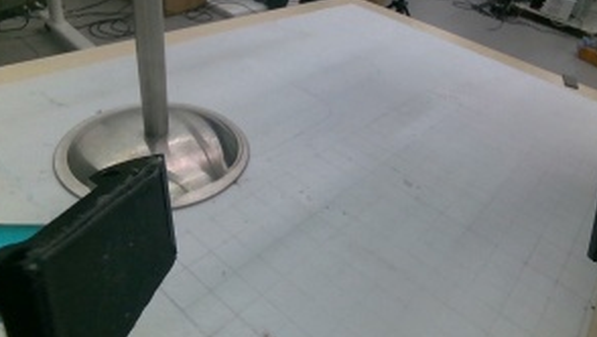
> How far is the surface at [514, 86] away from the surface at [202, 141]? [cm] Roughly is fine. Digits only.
44
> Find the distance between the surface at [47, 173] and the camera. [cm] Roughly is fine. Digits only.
34
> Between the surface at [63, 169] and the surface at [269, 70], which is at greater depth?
surface at [269, 70]
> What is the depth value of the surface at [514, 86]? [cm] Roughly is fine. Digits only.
59
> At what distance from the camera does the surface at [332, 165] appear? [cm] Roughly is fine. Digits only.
39
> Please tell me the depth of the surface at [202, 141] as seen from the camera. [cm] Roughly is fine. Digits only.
39
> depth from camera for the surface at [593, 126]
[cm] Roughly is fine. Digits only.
52
